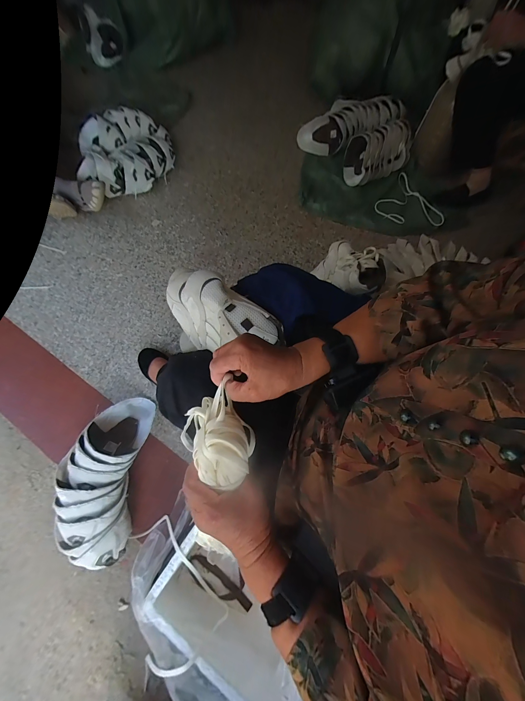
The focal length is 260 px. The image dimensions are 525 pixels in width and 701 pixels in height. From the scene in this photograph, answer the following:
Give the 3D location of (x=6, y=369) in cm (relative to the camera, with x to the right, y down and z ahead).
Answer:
(-86.5, 6.5, 88.4)

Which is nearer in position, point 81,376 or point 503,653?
point 503,653

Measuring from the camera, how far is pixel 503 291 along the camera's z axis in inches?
8.89

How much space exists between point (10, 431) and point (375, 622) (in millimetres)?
1075

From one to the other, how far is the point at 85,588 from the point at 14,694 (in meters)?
0.257

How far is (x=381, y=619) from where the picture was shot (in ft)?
0.576

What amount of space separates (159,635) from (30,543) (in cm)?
49.3

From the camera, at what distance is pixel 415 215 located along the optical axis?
1.091m

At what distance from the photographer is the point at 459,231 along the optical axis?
1.126 metres

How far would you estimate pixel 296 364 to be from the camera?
0.977 feet

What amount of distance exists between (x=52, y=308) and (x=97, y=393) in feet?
1.311

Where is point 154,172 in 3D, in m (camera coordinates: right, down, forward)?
(-0.491, -0.808, 1.188)

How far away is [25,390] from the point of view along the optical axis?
84.9 centimetres

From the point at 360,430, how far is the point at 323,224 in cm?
108.1

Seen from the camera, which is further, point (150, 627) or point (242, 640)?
point (242, 640)

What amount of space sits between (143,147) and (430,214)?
1.276m

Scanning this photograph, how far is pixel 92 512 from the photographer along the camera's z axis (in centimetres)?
61.7

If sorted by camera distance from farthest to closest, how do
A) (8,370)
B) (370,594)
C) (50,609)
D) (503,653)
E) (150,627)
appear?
(8,370) > (50,609) > (150,627) > (370,594) > (503,653)

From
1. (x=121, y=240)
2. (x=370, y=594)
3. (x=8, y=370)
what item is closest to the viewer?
(x=370, y=594)

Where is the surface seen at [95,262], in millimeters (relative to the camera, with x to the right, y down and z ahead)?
(-673, -354, 1056)

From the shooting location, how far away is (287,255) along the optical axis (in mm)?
1045

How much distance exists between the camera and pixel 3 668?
657 millimetres

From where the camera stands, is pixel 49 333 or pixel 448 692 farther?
pixel 49 333
